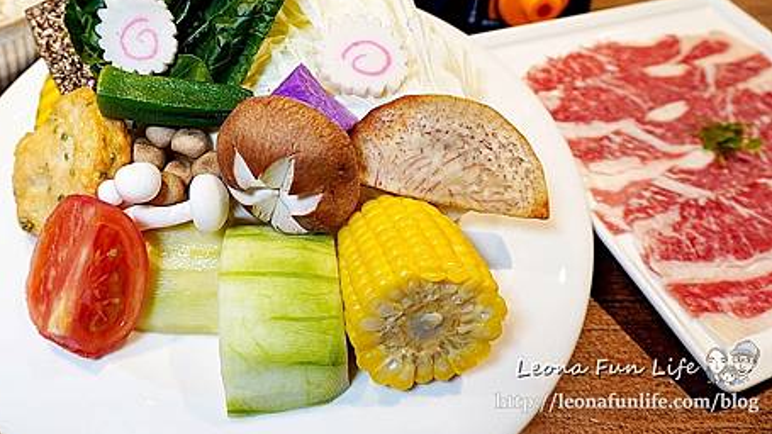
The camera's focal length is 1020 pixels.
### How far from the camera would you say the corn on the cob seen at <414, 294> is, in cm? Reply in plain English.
Relative to the camera, the corn on the cob seen at <414, 294> sits at a depth of 33.0cm.

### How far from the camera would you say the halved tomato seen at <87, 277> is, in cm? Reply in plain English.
Relative to the camera, the halved tomato seen at <87, 277> sits at a depth of 34.3cm.

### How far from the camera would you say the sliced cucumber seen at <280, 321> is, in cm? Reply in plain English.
Relative to the camera, the sliced cucumber seen at <280, 321> sits at a depth of 34.2cm.

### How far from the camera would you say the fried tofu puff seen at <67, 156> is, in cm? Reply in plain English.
Relative to the camera, the fried tofu puff seen at <67, 156> sits at a depth of 38.5cm.

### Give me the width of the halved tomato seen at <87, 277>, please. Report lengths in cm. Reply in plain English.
The physical width of the halved tomato seen at <87, 277> comes out to 4.0cm.

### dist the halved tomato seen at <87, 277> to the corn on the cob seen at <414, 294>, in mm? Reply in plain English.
The distance separating the halved tomato seen at <87, 277> and the corn on the cob seen at <414, 294> is roughly 109mm.

